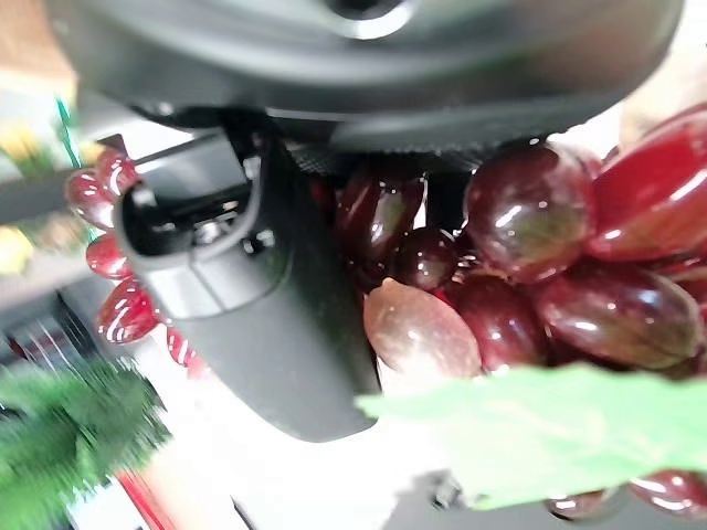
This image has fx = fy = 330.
Measure how far point (268, 332) and point (225, 354) are from each other. In meters, please. Answer: 0.012
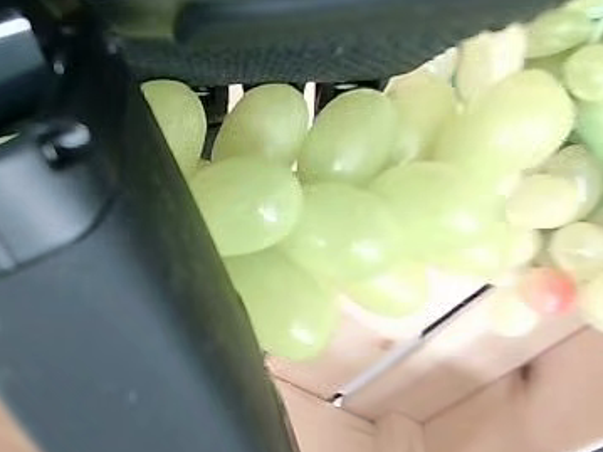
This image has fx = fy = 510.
Measure how far point (192, 241) and point (395, 210) are from each other. In meters, please. Answer: 0.049
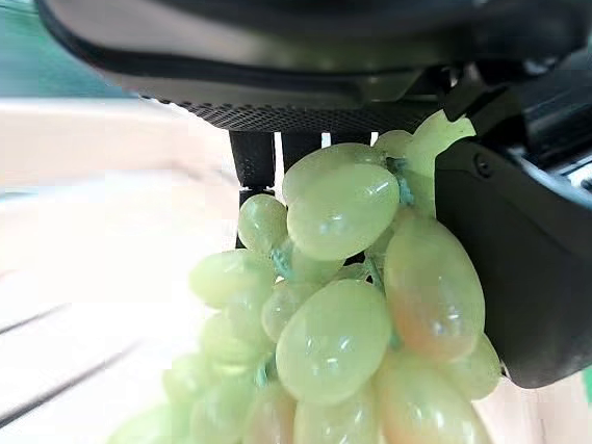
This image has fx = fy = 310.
Measure how far point (352, 113) and point (266, 217) are from each other. In meters, please. Answer: 0.047
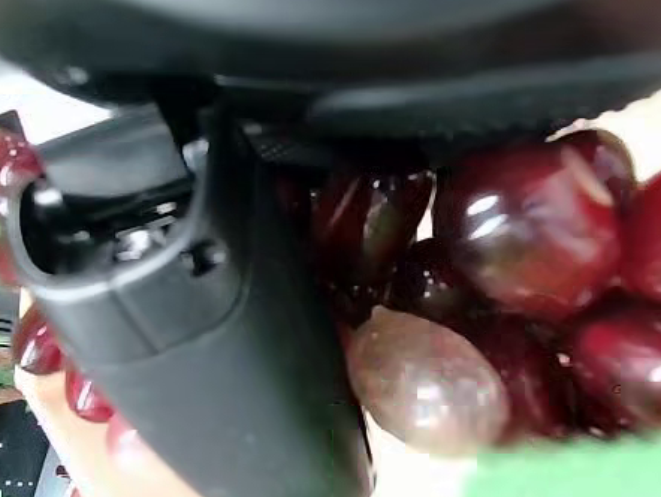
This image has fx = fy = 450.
Measure how far point (211, 404) and point (178, 84) are from each other. In meters, please. Answer: 0.044
